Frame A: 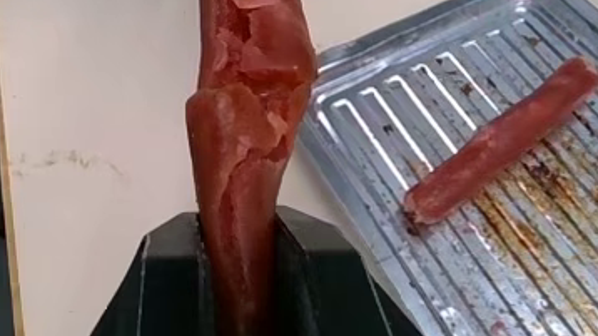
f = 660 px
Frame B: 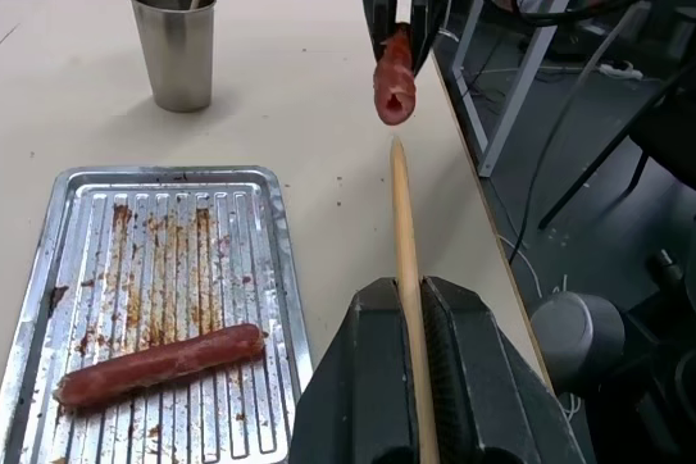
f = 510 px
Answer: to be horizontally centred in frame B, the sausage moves right.
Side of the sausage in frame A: right.
